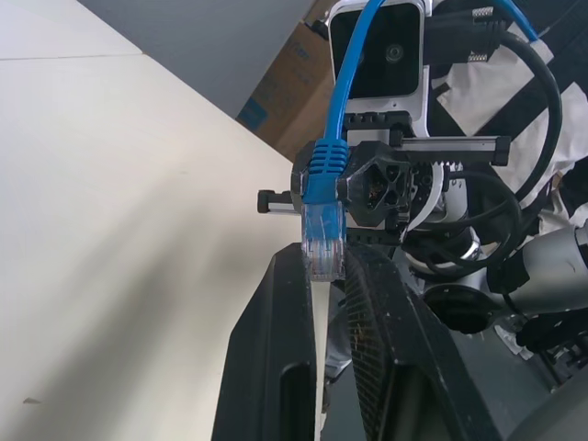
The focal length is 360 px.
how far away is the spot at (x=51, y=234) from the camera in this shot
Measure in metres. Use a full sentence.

Looking through the camera, the spot at (x=51, y=234) is about 0.229 m away.

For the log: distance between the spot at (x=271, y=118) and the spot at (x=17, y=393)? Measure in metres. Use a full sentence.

The straight-line distance between the spot at (x=271, y=118) and the spot at (x=17, y=393) is 0.879 m.

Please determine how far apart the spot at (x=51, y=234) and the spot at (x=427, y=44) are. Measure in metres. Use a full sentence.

Measured point to point, the spot at (x=51, y=234) and the spot at (x=427, y=44) are 0.239 m apart.

